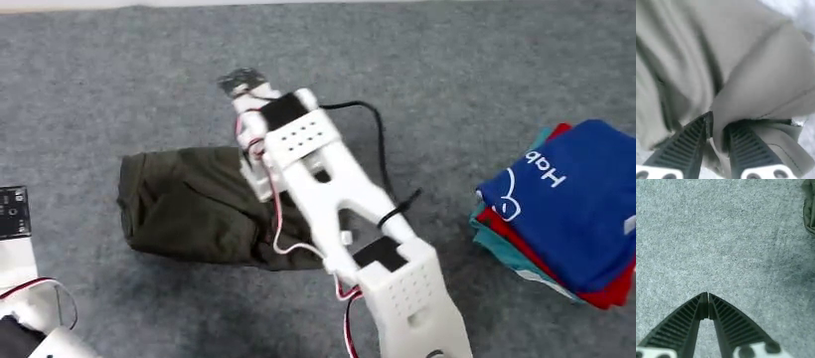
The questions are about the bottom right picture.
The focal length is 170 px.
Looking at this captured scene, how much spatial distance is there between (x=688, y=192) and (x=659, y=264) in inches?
4.84

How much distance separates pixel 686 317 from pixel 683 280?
0.521 ft

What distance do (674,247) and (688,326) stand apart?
189 millimetres

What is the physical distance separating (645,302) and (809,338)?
24.1 centimetres

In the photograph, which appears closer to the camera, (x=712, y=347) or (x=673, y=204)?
(x=712, y=347)

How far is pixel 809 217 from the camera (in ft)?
0.667

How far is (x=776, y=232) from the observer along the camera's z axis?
0.216m

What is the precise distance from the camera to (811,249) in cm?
20.3

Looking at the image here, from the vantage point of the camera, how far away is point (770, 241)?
21.7cm

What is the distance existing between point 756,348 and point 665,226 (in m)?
0.247

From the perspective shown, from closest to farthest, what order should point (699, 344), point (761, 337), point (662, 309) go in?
point (761, 337) → point (699, 344) → point (662, 309)

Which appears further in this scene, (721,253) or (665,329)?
(721,253)

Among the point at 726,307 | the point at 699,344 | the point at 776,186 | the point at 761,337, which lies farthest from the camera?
the point at 699,344

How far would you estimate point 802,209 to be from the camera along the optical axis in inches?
8.19

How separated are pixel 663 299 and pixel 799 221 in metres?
0.221

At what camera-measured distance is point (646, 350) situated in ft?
0.238

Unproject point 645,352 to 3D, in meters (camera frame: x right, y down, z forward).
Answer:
(-0.034, 0.036, 0.071)

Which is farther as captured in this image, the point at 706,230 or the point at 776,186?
the point at 706,230

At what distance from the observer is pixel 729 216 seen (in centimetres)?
23.6

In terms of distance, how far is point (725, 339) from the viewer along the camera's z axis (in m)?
0.086

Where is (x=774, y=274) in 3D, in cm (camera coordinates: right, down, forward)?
(6.1, 0.7, 21.3)

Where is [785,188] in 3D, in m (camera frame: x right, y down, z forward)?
(0.074, -0.100, 0.215)

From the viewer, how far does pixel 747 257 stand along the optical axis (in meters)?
0.225
